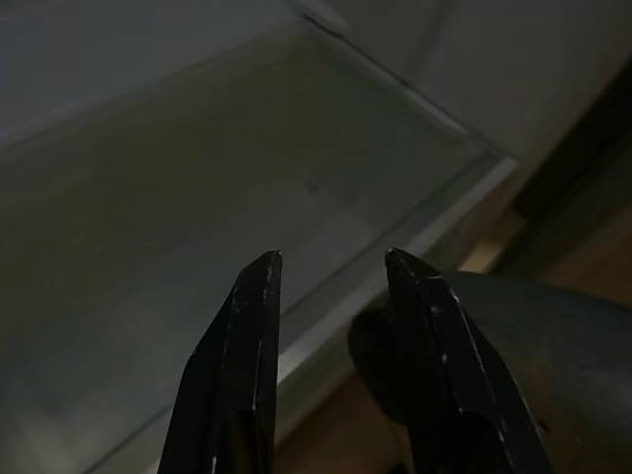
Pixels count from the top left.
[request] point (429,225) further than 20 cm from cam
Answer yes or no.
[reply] yes
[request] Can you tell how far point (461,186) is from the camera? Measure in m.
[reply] approx. 0.437 m
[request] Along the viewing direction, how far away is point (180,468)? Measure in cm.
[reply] approx. 6.4 cm
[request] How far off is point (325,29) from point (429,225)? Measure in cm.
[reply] approx. 25.9 cm
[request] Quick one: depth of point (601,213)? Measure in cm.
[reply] approx. 38.6 cm
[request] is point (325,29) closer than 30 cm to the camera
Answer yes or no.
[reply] no
